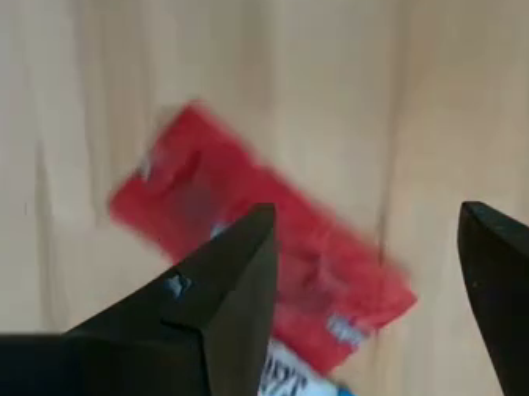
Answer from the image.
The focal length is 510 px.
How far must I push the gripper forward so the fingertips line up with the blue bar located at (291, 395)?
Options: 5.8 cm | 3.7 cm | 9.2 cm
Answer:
5.8 cm
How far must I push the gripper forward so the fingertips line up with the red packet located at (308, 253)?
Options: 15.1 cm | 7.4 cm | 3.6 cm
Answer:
7.4 cm
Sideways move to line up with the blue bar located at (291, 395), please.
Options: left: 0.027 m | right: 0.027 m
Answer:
left: 0.027 m
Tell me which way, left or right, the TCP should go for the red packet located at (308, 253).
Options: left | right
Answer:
left
